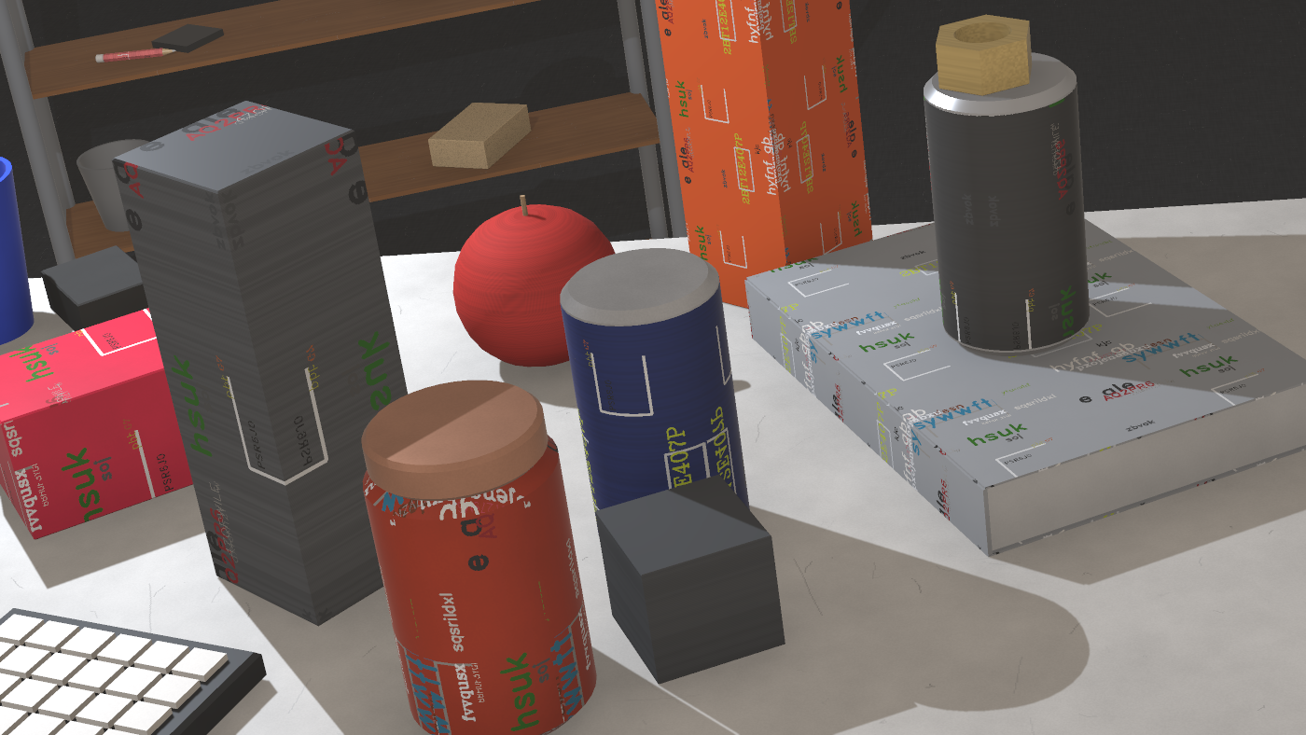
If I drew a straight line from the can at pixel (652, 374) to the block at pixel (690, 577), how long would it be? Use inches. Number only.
3.6
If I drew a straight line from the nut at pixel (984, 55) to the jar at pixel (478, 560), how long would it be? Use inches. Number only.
12.6
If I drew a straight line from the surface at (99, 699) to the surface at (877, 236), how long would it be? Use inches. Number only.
20.2
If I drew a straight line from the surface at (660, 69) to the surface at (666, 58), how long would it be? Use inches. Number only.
55.4
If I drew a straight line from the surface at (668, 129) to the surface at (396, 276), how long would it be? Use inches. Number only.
52.0
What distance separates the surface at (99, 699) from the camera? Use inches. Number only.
37.9
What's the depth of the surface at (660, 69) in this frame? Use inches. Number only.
102.0
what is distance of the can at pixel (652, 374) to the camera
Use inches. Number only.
38.5
